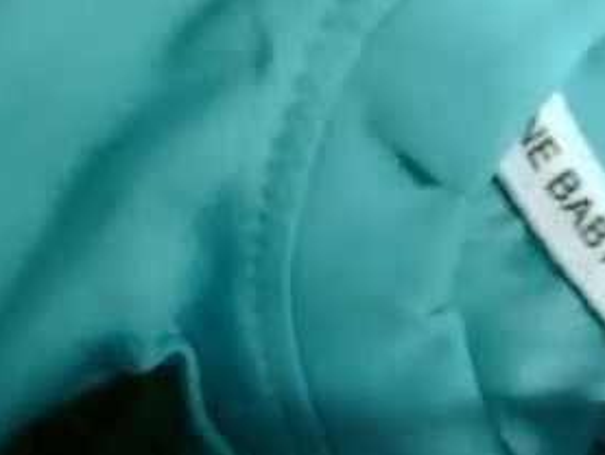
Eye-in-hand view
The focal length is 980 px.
- Report the depth value at the point at (x=339, y=451). In mm, please. No need to be exact.
- Its depth is about 111mm.
- Report the depth value at the point at (x=300, y=3). In mm, please. No need to be exact.
- 101mm or so.
- What's the camera depth reading for the point at (x=464, y=300)? In mm, please. No need to be exact.
- Depth: 113mm.
- From this vantage point, how far off is the point at (x=258, y=412)? In mm, please. No need to be exact.
- Close to 111mm.
- What's the spatial distance between the point at (x=44, y=3) and the point at (x=568, y=283)? In mm, please. No need to be exact.
- About 65mm.
- camera to the point at (x=182, y=276) distance pls
In mm, please. No need to be exact.
- I'd estimate 106mm.
- What's the depth of the point at (x=568, y=283) in this frame? In mm, please. No need to be exact.
- Roughly 114mm from the viewpoint.
